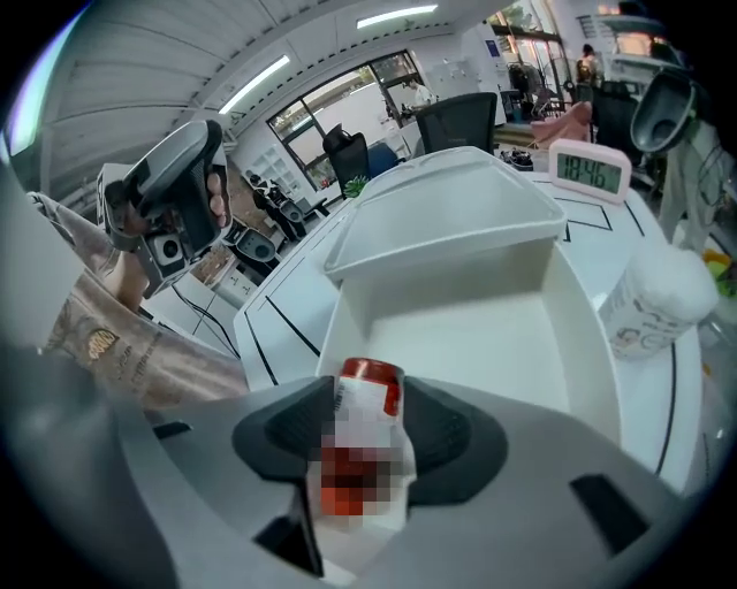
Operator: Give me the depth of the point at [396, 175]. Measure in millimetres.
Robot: around 240 millimetres
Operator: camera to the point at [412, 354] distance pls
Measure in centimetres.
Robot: around 14.2 centimetres
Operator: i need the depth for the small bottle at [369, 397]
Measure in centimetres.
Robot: around 9.5 centimetres
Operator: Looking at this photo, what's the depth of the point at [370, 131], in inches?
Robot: around 120.1 inches
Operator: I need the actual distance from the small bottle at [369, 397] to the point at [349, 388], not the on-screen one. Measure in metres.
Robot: around 0.013 metres
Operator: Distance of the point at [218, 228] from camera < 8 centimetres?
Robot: no
